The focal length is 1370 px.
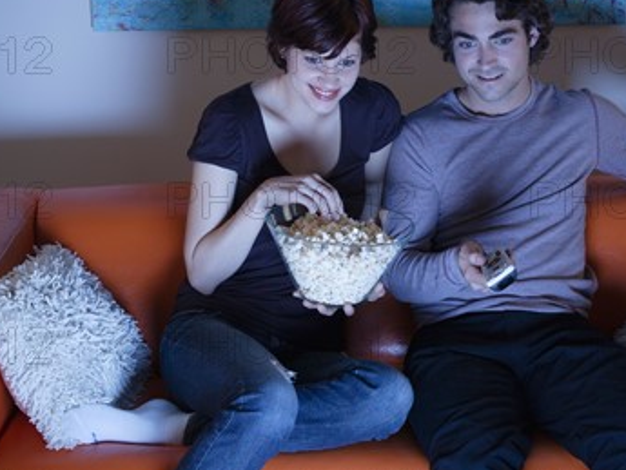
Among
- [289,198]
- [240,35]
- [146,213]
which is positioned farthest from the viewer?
[240,35]

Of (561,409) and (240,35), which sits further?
(240,35)

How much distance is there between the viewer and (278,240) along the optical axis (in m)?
2.16

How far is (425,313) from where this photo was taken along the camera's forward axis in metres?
2.43

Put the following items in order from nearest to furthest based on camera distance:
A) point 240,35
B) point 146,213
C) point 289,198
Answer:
point 289,198 < point 146,213 < point 240,35

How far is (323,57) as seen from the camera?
7.34 ft

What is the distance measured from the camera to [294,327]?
237cm

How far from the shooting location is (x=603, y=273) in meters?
2.54

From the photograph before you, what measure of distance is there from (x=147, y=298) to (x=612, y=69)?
1.19 m

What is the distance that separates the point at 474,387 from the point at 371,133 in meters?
0.48

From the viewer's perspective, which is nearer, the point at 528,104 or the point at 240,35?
the point at 528,104

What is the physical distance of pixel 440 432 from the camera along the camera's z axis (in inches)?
85.7

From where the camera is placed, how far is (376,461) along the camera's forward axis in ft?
7.15

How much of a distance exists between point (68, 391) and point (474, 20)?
3.02 ft

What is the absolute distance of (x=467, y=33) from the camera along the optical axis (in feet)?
7.69

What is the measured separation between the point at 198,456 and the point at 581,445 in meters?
0.60

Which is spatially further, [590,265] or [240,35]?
[240,35]

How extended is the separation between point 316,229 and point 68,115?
3.83ft

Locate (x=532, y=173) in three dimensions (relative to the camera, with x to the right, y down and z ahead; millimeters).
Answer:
(388, -109, 2415)

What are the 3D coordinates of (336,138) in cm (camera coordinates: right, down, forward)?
(4, -17, 238)

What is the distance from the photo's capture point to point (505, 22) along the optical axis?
7.65 feet

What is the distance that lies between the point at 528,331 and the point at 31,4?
1362 millimetres

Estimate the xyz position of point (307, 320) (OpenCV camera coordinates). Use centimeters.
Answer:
(-1, 15, 238)
